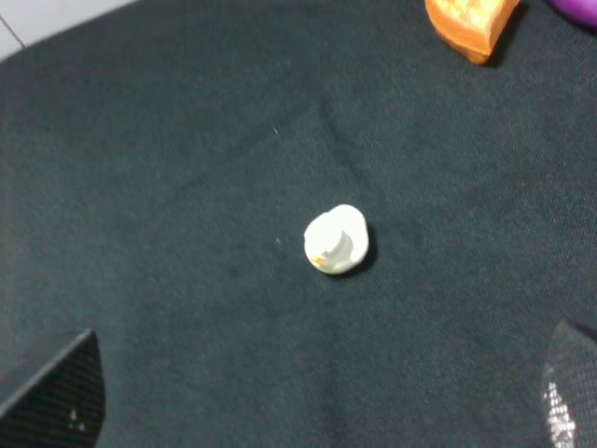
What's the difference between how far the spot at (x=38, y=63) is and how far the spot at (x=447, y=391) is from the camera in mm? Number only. 248
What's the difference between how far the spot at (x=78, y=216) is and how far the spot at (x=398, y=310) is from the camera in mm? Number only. 99
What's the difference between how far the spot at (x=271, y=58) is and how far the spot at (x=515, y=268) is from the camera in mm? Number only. 153
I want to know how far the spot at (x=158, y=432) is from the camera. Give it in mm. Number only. 370
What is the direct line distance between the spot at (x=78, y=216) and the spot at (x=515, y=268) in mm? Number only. 346
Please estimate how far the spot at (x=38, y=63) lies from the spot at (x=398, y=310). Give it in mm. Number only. 459
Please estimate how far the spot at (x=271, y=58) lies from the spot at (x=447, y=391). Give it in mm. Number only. 337
